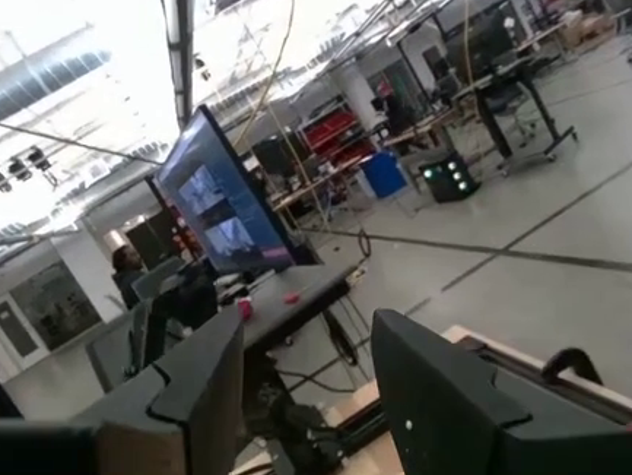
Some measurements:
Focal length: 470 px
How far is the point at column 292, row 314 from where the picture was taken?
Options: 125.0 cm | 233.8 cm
125.0 cm
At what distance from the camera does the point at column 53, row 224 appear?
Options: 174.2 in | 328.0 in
174.2 in
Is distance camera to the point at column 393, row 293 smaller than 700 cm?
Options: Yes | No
Yes
